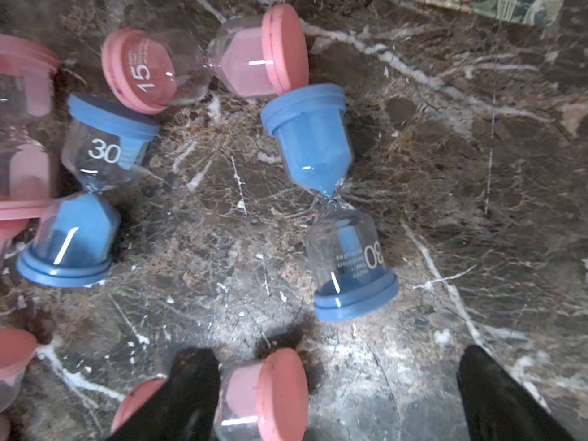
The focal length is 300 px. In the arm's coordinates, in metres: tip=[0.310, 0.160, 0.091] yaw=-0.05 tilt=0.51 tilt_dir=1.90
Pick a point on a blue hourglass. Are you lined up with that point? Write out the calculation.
Blue hourglass: pixel (314, 143)
Going straight down, the gripper lands at: (357, 319)
Error right in the picture ≈ -0.022 m
Error up in the picture ≈ 0.072 m
Picture right, in the arm's axes = (cos(yaw), sin(yaw)) = (cos(-0.05), sin(-0.05)) = (0.999, -0.050)
Picture up, in the arm's axes = (-sin(yaw), cos(yaw)) = (0.050, 0.999)
Move = error right · picture right + error up · picture up = -0.022 · (0.999, -0.050) + 0.072 · (0.050, 0.999) = (-0.018, 0.073) m
Goal = tip + move = (0.310, 0.160) + (-0.018, 0.073) = (0.292, 0.233) m
Distance to move = √((-0.018)² + 0.073²) = 0.075 m
Lined up (within 0.02 m)? 0.075 ≥ 0.02, so no
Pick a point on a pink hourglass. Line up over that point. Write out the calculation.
Pink hourglass: pixel (254, 50)
Going straight down, the gripper lands at: (357, 319)
Error right in the picture ≈ -0.051 m
Error up in the picture ≈ 0.114 m
Picture right, in the arm's axes = (cos(yaw), sin(yaw)) = (cos(-0.05), sin(-0.05)) = (0.999, -0.050)
Picture up, in the arm's axes = (-sin(yaw), cos(yaw)) = (0.050, 0.999)
Move = error right · picture right + error up · picture up = -0.051 · (0.999, -0.050) + 0.114 · (0.050, 0.999) = (-0.045, 0.116) m
Goal = tip + move = (0.310, 0.160) + (-0.045, 0.116) = (0.265, 0.276) m
Distance to move = √((-0.045)² + 0.116²) = 0.124 m
Lined up before the move (within 0.02 m)? 0.124 ≥ 0.02, so no
